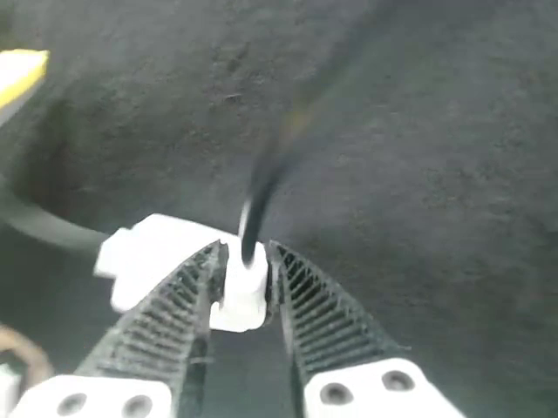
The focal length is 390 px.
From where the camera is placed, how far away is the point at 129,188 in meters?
0.148

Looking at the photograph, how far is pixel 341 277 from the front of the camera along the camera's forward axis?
0.485 feet

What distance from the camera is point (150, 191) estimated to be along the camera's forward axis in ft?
0.483

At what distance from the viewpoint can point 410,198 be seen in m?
0.142

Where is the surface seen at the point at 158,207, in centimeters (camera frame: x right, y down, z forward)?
(-4.3, 0.2, 14.8)

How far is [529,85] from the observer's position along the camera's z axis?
133mm

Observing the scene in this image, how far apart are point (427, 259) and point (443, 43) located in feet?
0.245

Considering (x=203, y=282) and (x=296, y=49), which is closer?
(x=203, y=282)

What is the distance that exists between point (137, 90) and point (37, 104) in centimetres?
3.8

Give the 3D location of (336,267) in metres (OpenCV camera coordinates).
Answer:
(0.023, 0.024, 0.147)

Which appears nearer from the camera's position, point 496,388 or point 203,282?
point 203,282

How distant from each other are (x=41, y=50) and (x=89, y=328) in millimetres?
106

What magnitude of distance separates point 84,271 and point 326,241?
0.094 metres

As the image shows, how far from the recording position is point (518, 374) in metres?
0.148

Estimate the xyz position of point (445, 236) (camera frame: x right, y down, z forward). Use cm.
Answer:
(6.1, 1.2, 14.3)

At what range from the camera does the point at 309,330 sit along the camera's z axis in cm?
9.2

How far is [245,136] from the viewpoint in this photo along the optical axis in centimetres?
14.2

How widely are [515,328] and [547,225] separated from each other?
0.039 metres

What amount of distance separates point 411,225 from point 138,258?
0.318 feet

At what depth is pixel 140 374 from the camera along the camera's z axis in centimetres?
8.0
